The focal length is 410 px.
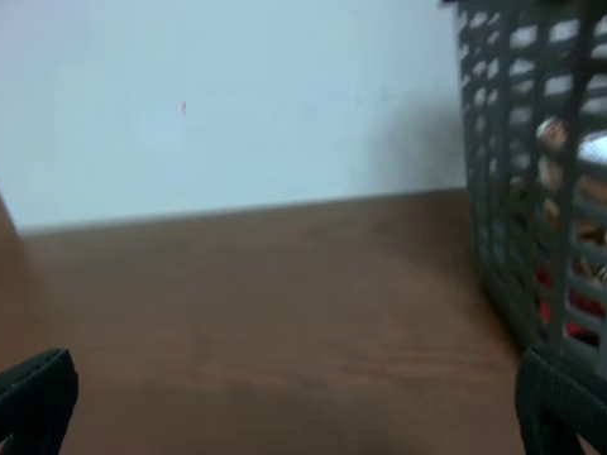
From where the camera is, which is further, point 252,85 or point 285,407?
point 252,85

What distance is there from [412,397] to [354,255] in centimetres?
20.5

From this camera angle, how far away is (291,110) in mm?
593

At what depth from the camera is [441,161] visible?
2.037 feet

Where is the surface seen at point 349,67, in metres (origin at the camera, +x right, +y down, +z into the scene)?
(0.062, -0.218, 0.567)

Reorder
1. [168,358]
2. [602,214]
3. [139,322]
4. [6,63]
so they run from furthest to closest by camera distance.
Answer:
[6,63], [139,322], [168,358], [602,214]

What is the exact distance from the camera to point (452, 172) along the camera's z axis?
627 mm

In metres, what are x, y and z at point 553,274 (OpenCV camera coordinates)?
(0.144, 0.027, 0.248)

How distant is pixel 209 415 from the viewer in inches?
12.21

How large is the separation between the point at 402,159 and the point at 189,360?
1.380ft

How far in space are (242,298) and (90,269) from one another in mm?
239

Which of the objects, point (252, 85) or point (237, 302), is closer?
point (237, 302)

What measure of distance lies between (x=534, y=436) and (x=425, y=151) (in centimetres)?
56.3

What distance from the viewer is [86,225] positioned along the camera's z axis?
66.5cm

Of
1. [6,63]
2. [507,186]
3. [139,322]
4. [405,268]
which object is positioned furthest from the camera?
[6,63]

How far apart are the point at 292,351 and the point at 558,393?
0.299 meters

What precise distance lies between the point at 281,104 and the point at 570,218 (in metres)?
0.441

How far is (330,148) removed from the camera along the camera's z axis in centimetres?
61.6

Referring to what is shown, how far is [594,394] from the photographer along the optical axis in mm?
72

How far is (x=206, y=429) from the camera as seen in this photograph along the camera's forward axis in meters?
0.300

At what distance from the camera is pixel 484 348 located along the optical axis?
1.142ft

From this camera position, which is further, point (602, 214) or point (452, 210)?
point (452, 210)

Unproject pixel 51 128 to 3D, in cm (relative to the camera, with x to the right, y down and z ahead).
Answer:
(-39.5, -15.6, 60.9)
